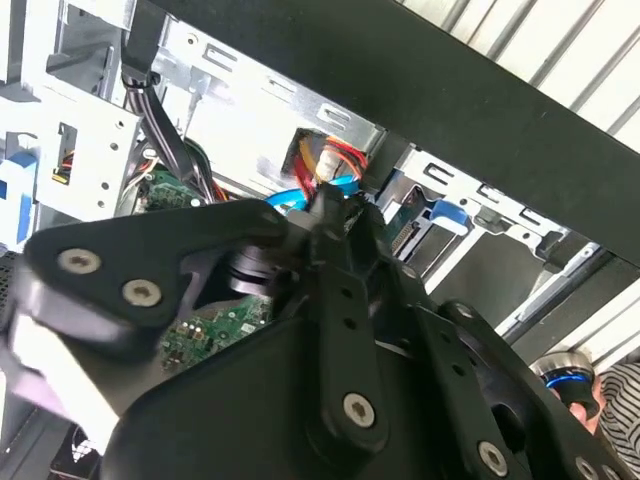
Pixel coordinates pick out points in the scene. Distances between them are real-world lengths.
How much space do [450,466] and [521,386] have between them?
40 mm

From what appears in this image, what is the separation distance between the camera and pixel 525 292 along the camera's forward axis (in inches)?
7.71

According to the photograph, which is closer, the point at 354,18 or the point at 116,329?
the point at 116,329

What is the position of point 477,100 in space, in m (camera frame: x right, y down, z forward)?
(0.054, -0.047, 0.134)

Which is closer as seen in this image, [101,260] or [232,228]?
[101,260]

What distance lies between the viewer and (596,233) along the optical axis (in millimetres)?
160

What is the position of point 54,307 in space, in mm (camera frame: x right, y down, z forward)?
(-42, 11, 63)

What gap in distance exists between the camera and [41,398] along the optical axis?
69mm

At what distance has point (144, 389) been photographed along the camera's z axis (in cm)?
6.4

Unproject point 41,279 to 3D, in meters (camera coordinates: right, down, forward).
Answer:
(-0.044, 0.007, 0.062)

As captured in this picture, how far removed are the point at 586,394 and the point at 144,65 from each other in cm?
49.6

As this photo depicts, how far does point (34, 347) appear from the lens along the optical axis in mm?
66

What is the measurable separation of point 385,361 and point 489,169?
94 mm

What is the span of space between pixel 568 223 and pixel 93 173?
0.20 meters

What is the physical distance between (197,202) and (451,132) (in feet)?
0.80

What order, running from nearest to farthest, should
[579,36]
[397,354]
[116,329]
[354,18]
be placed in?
[116,329] → [397,354] → [354,18] → [579,36]

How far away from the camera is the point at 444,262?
0.20m

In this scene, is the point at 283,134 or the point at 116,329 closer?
the point at 116,329

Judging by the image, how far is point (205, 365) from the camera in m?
0.07

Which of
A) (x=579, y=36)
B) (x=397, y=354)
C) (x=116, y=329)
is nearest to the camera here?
(x=116, y=329)

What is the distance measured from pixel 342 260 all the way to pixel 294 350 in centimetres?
3.6

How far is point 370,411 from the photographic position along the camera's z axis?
0.06 meters

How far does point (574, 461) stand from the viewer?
0.08 m
